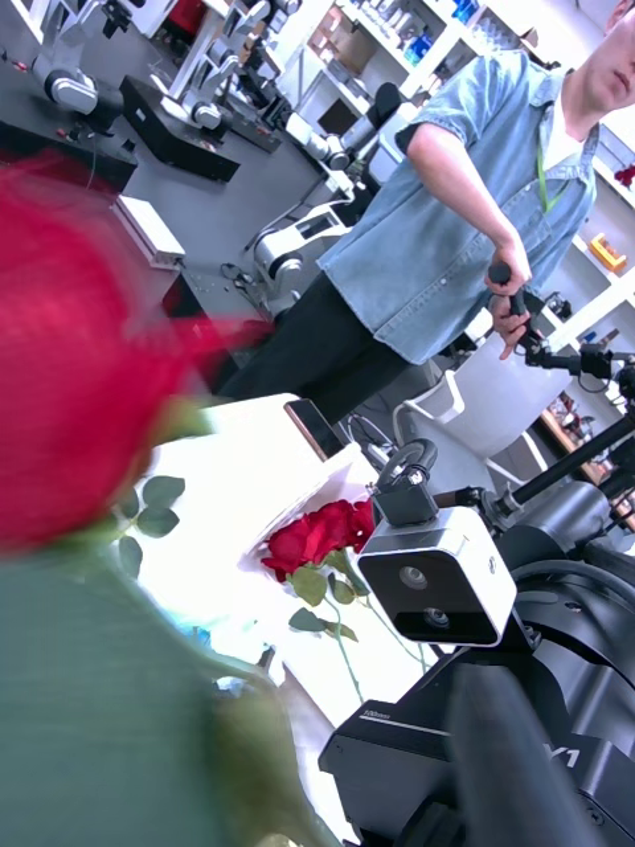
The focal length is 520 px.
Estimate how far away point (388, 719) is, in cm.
19.2
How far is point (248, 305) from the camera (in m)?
2.379
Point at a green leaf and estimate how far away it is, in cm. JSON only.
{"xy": [148, 522], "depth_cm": 57.9}
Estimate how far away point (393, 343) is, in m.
1.228
